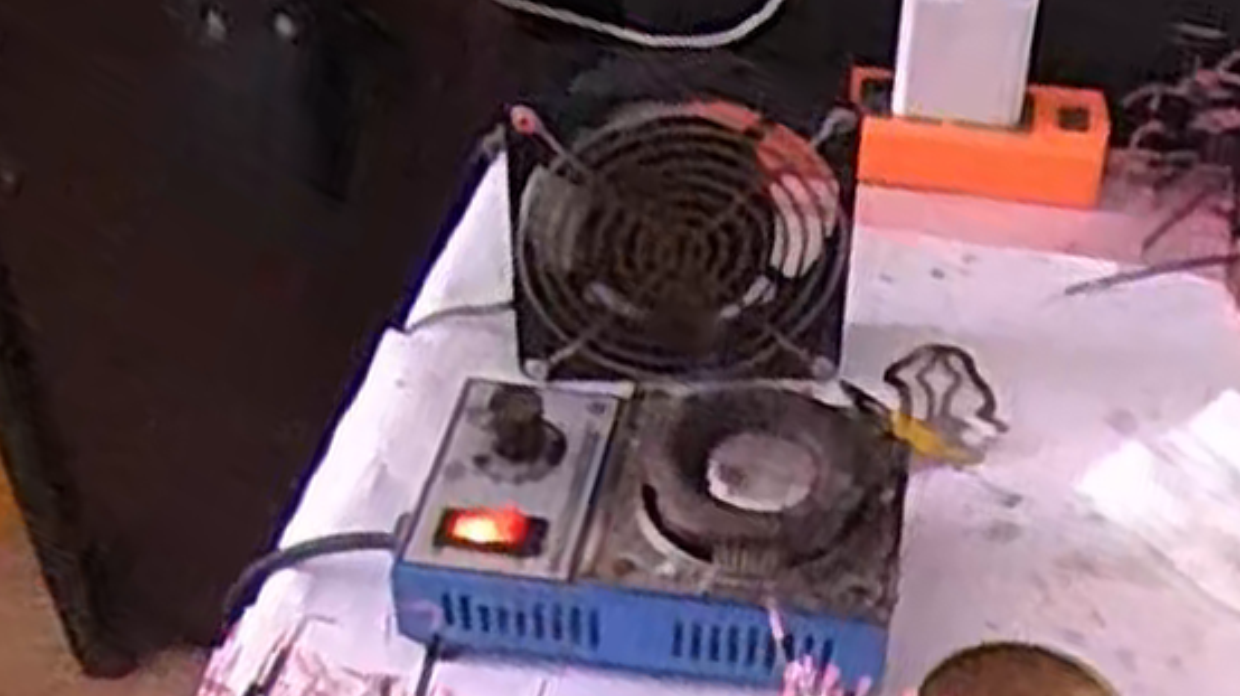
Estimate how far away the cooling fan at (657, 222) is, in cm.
62.8
